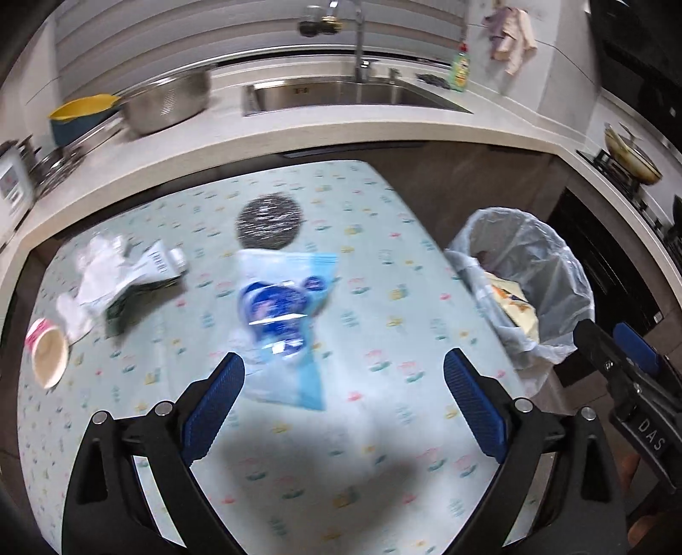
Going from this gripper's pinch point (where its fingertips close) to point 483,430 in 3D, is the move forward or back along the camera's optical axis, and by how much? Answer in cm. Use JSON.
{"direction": "back", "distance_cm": 6.0}

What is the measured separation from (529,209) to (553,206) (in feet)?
0.386

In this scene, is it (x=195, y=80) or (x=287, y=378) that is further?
(x=195, y=80)

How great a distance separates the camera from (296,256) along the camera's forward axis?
22.6 centimetres

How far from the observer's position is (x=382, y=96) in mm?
754

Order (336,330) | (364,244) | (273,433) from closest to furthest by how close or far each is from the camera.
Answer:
1. (273,433)
2. (336,330)
3. (364,244)

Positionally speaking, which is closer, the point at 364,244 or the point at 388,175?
the point at 364,244

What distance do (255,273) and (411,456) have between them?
19.3 cm

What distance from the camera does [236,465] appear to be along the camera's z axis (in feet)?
0.496

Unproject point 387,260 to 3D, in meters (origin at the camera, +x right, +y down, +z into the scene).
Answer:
(0.049, -0.019, 0.282)

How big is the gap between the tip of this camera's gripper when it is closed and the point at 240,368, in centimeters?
5.1

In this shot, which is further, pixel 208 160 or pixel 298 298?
pixel 208 160

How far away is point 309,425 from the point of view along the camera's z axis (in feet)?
0.579

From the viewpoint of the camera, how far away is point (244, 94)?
1.807 feet

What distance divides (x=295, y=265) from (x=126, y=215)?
37.0 cm

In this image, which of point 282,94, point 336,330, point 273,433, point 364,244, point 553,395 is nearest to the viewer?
point 273,433

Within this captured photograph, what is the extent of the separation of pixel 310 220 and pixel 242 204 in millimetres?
107

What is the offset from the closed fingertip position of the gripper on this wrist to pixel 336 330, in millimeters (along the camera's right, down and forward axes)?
(-4, 12, 98)

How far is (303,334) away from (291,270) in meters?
0.061

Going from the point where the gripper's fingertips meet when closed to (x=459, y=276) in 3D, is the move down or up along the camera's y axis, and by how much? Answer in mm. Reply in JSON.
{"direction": "up", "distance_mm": 36}

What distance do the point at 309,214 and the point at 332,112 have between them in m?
0.241

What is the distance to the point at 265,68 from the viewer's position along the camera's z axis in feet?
2.132

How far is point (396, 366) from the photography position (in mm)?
209

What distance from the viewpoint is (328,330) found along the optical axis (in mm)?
229

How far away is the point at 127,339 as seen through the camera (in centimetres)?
20.6

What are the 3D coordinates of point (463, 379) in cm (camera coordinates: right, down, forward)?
(4.9, 4.1, 9.2)

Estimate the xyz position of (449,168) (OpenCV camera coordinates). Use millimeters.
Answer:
(256, -259, 554)
